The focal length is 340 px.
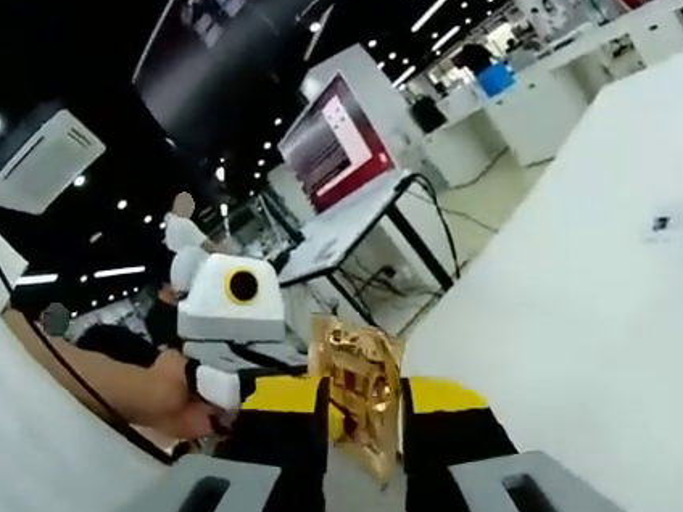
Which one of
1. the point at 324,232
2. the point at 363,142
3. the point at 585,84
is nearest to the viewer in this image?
the point at 363,142

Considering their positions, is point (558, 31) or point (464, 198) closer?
point (464, 198)

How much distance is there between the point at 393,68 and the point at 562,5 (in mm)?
3198

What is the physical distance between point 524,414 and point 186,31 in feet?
2.996

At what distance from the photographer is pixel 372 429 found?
0.396ft

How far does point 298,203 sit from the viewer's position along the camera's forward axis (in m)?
5.760

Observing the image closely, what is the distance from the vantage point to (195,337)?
222 mm

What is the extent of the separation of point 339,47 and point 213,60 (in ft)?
15.804

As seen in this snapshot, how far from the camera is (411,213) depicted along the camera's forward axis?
2115mm

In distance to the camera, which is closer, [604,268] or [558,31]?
[604,268]

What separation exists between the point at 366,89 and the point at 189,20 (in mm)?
4412

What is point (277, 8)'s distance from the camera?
508 millimetres

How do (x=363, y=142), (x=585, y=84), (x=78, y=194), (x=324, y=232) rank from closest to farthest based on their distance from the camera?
(x=363, y=142) → (x=324, y=232) → (x=585, y=84) → (x=78, y=194)

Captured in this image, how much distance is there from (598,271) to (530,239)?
179mm

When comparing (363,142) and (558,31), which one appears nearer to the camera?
(363,142)

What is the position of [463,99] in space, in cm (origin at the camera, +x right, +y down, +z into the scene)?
(124.6, -161.1, 308.5)

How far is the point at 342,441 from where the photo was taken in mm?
131

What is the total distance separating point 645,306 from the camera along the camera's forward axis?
0.741ft

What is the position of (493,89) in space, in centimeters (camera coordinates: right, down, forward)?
(139.6, -152.6, 264.3)

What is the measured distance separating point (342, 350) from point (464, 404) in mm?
60

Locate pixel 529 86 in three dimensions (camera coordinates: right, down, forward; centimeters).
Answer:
(153.7, -138.1, 223.8)

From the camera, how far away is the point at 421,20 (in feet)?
15.109

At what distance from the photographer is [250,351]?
23.1 centimetres
